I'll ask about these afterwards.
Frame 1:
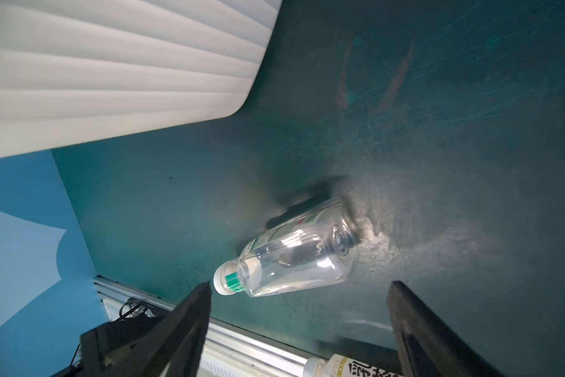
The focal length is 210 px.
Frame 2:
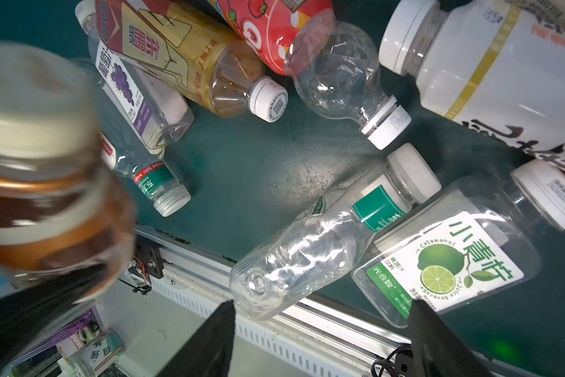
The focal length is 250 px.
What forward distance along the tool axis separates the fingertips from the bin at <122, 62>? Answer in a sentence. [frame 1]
The forward distance from the fingertips along the approach axis to the bin at <122, 62> is 7.0 cm.
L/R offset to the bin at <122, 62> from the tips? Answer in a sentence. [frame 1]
I need to move sideways to line up with the bin at <122, 62>, and the move is 9.7 cm to the left.
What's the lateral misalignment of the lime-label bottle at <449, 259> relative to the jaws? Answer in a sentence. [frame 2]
Centering the tool tip on the lime-label bottle at <449, 259> calls for a sideways translation of 9.4 cm to the right.
